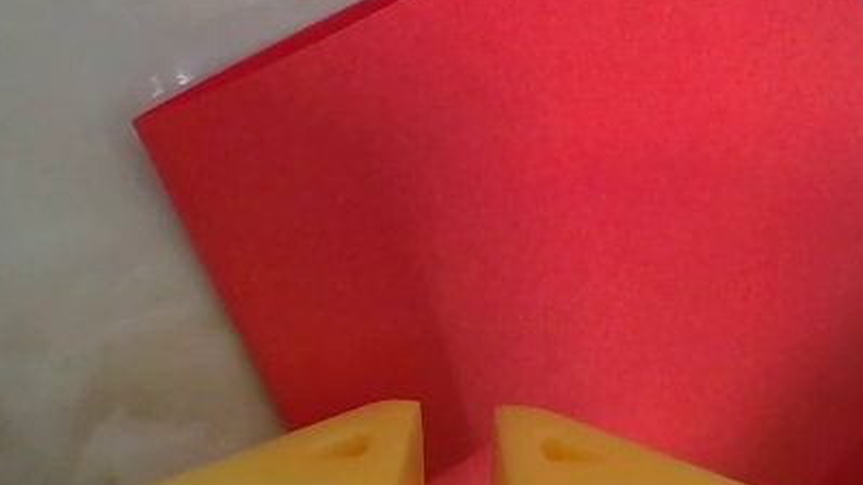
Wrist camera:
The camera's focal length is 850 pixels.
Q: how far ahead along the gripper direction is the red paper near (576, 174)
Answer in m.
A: 0.020 m
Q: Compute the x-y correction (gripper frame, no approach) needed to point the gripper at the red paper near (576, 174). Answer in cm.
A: 1.4 cm right, 2.3 cm up
